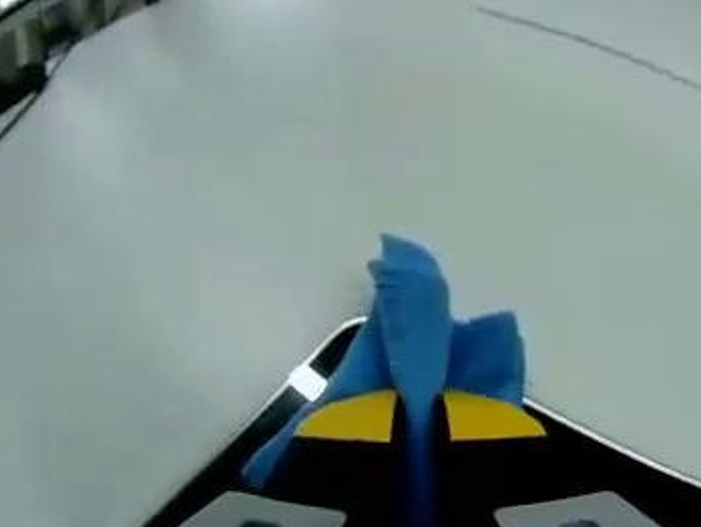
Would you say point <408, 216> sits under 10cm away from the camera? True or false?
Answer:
False.
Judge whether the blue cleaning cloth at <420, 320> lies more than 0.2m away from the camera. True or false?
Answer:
False.
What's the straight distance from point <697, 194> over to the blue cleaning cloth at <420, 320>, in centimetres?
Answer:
It's about 19.1cm.
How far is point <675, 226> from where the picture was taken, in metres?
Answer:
Looks like 0.168m.
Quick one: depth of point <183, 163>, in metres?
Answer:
Point <183, 163> sits about 0.234m away.
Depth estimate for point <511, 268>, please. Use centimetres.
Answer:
Its depth is about 16.8cm.
